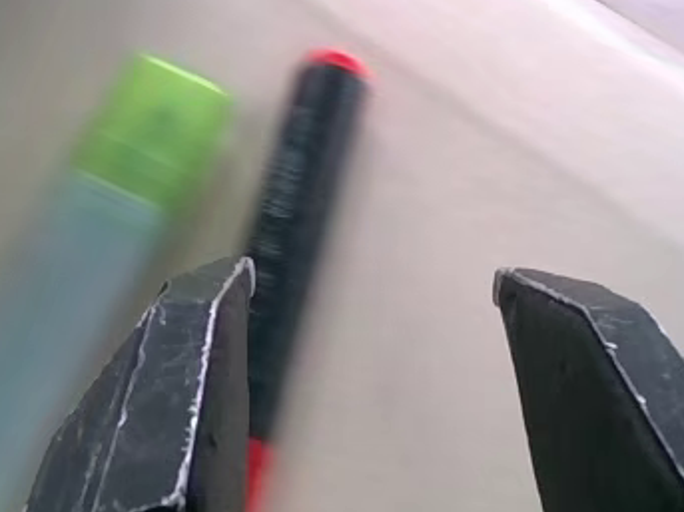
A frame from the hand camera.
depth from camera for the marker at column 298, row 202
~17.5 cm

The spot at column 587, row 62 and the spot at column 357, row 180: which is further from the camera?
The spot at column 587, row 62

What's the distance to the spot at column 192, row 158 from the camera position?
~17.8 cm

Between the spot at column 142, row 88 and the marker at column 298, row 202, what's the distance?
~4.7 cm

